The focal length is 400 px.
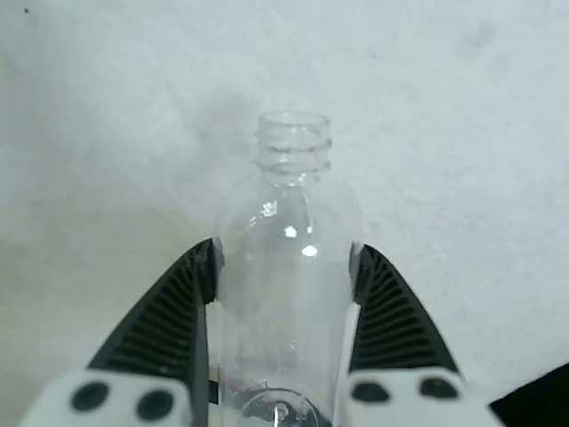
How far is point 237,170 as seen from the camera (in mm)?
148

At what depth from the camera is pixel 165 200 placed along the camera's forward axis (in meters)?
0.15

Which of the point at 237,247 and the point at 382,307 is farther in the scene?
the point at 237,247

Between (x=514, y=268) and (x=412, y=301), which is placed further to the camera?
(x=514, y=268)

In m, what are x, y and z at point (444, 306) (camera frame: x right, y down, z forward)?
(0.063, 0.039, 0.170)

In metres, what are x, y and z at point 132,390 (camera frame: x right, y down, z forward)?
(-0.030, 0.032, 0.074)

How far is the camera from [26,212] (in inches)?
6.02

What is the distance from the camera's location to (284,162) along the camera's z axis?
0.14m

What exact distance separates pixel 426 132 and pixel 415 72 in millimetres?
21

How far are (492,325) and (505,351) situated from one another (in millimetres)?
17

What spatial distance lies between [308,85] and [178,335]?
0.09 m

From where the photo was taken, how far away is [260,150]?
5.57 inches

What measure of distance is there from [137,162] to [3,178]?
5.1cm

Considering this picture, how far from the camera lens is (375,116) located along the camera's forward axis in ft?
0.47

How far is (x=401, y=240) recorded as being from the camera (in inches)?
6.25

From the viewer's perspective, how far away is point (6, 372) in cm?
17.6

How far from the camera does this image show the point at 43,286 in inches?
6.42

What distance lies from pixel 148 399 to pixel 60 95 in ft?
0.38

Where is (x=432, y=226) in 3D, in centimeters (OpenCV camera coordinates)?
(5.3, 0.5, 15.7)

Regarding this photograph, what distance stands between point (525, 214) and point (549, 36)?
6.4cm
